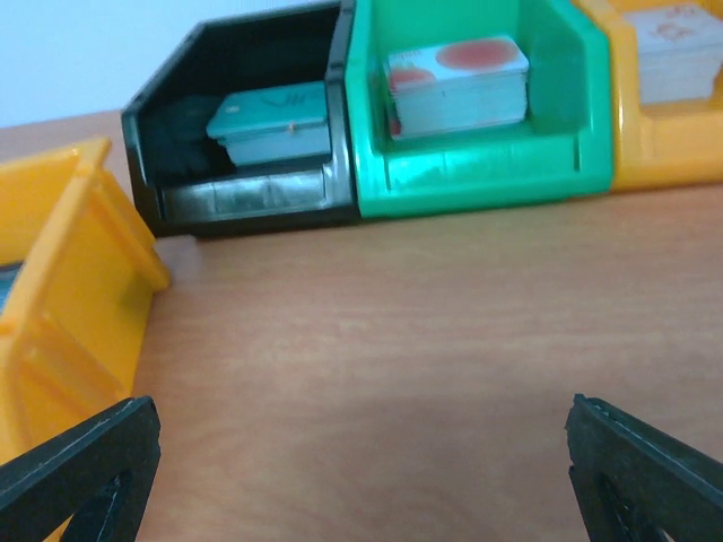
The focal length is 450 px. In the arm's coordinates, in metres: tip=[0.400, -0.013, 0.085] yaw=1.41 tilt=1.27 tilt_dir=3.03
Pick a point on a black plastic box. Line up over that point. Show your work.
Black plastic box: at (189, 189)
Where the gripper would land: (395, 529)
Offset right in the picture: about -0.095 m
Offset up in the picture: about 0.152 m
Picture right, in the arm's axes = (cos(yaw), sin(yaw)) = (cos(1.41), sin(1.41)) = (0.160, 0.987)
Picture up, in the arm's axes = (-sin(yaw), cos(yaw)) = (-0.987, 0.160)
Move = offset right * picture right + offset up * picture up = -0.095 * (0.160, 0.987) + 0.152 * (-0.987, 0.160) = (-0.165, -0.069) m
Target = tip + move = (0.400, -0.013) + (-0.165, -0.069) = (0.235, -0.082) m
Length of the move = sqrt((-0.165)^2 + (-0.069)^2) = 0.179 m
Lined up before moving (within 0.02 m)? 0.179 >= 0.02, so no
